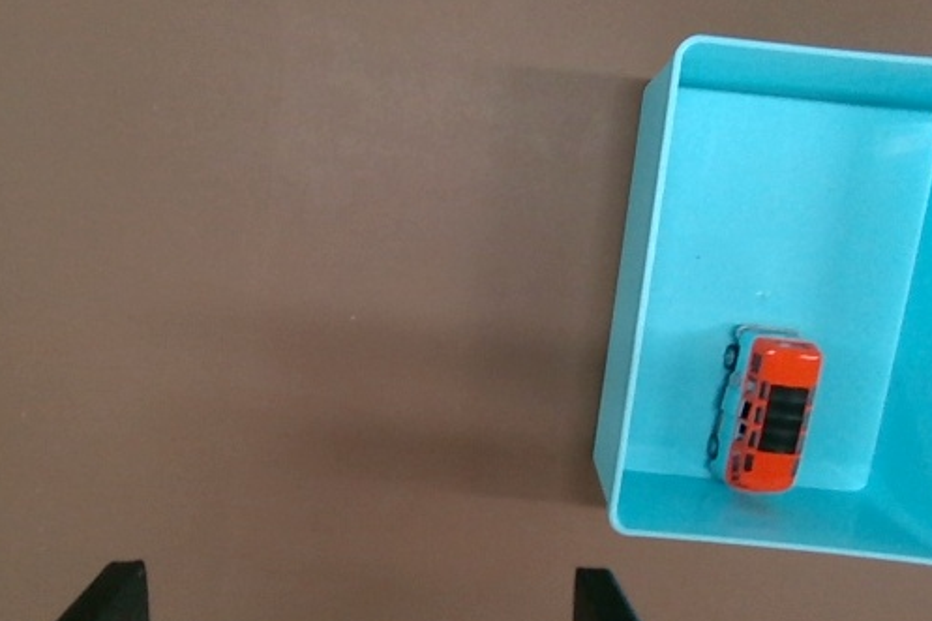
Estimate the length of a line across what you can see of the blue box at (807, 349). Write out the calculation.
Physical size ≈ 31.8 cm
Edge pixels: (788, 547), (837, 51)
Size in the image = sqrt((837 - 788)^2 + (547 - 51)^2) = 498 px
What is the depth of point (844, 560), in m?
0.587
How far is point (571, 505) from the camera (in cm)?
58.7
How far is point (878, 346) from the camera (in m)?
0.559
